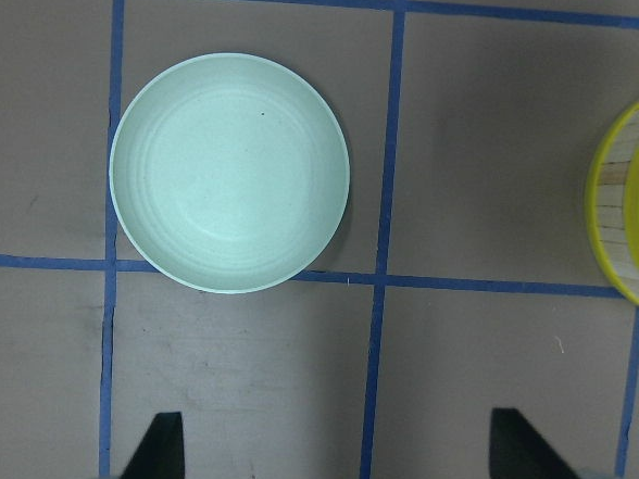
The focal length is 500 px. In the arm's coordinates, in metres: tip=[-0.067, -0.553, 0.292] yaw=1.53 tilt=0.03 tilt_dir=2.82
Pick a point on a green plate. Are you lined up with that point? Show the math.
Green plate: pixel (229, 172)
Spot straight below the gripper: (305, 281)
Gap right in the picture ≈ -0.065 m
Gap up in the picture ≈ 0.098 m
Picture right, in the arm's axes = (cos(yaw), sin(yaw)) = (cos(1.53), sin(1.53)) = (0.041, 0.999)
Picture up, in the arm's axes = (-sin(yaw), cos(yaw)) = (-0.999, 0.041)
Move = gap right × picture right + gap up × picture up = -0.065 × (0.041, 0.999) + 0.098 × (-0.999, 0.041) = (-0.101, -0.061) m
Target = tip + move = (-0.067, -0.553) + (-0.101, -0.061) = (-0.168, -0.614) m
Length of the move = √((-0.101)² + (-0.061)²) = 0.118 m
Lined up (within 0.02 m)? 0.118 ≥ 0.02, so no
